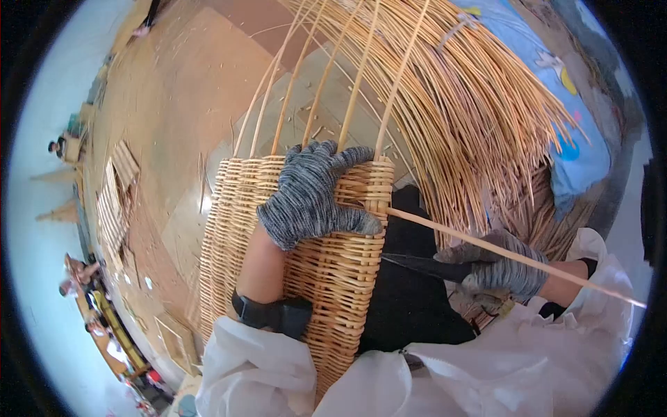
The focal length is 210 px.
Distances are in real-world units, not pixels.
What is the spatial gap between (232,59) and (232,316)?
0.993m

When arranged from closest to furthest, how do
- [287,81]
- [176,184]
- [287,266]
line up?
[287,266]
[287,81]
[176,184]

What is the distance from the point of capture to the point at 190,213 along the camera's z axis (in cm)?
86.8

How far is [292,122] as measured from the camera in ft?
2.275

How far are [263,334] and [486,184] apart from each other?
723 mm

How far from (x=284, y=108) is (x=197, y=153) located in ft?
2.445

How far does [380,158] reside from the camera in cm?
22.8

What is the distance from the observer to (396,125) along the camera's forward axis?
0.625 metres

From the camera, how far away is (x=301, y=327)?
0.256 metres

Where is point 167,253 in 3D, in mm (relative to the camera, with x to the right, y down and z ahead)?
(-949, 227, 955)

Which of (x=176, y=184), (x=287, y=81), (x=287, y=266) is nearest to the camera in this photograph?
(x=287, y=266)

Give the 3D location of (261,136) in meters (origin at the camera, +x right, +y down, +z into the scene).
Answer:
(-0.261, -0.288, 0.727)

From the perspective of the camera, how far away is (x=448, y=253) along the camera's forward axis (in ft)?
0.649

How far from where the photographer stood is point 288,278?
0.917 ft

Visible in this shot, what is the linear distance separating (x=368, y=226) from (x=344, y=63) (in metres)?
0.685

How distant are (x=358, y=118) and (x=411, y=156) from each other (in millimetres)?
219

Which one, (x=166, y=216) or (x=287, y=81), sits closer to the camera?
(x=287, y=81)

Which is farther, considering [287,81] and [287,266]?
[287,81]

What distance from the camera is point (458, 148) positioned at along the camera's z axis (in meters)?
0.546

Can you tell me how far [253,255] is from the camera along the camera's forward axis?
0.219 meters

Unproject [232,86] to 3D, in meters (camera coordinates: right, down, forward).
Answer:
(-0.420, -0.544, 0.718)

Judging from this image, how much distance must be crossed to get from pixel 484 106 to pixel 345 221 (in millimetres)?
635
